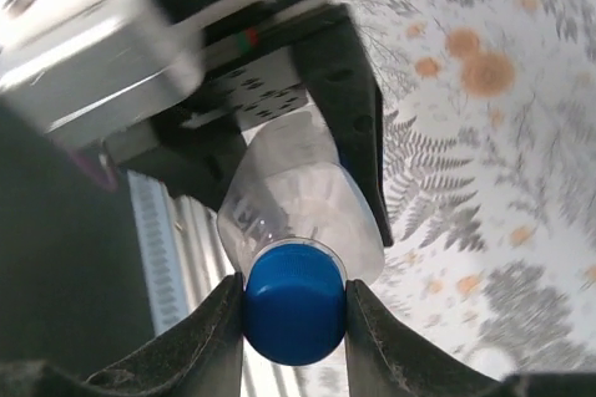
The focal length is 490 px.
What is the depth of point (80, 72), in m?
0.105
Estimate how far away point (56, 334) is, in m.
0.543
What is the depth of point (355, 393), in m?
0.119
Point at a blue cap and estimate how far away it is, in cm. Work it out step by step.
Location: (294, 304)
Edge pixels: (294, 240), (294, 366)
Apparent span = 366 - 240 = 126 px
Physical span ≈ 3.6 cm
Depth = focal length × physical span / apparent span = 490 × 3.6 / 126 = 14.0 cm
